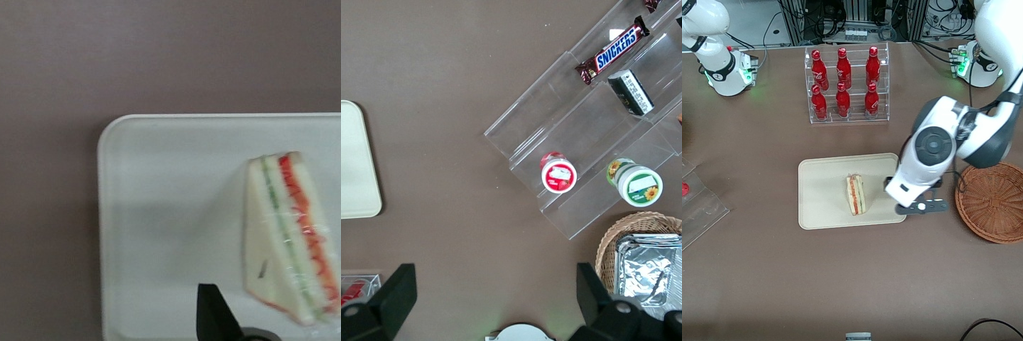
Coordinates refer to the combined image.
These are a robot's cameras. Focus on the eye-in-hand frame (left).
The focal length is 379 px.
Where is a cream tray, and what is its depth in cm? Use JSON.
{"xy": [172, 220], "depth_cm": 37.8}
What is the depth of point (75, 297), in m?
0.404
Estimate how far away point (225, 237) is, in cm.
38.1
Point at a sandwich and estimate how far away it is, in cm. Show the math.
Position in the image: (291, 235)
Endpoints: (261, 156), (305, 324)
Apparent span = √((305 − 261)² + (324 − 156)²) = 174 px
Physical span ≈ 14.7 cm
Distance = focal length × physical span ÷ apparent span = 379 × 14.7 ÷ 174 = 32.0 cm
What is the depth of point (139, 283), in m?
0.397
